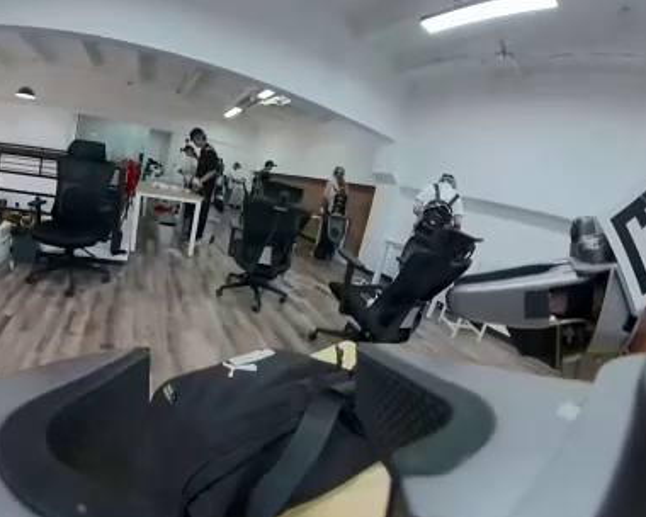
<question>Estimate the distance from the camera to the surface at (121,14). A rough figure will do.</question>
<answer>About 4 feet</answer>
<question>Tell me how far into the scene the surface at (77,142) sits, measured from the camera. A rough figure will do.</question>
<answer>About 4 feet</answer>
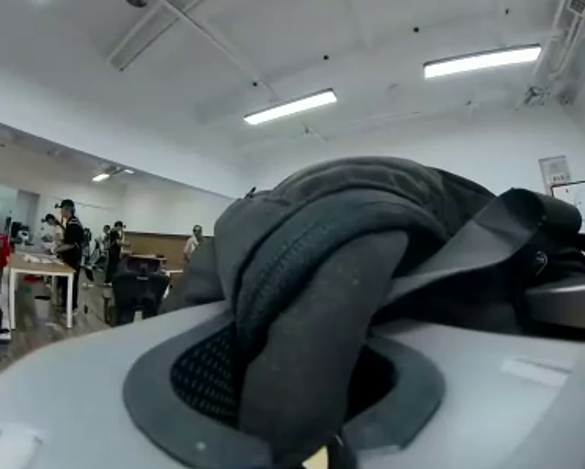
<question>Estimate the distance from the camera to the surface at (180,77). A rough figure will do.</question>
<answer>About 9 feet</answer>
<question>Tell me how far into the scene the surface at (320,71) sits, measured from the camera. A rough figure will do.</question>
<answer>About 9 feet</answer>
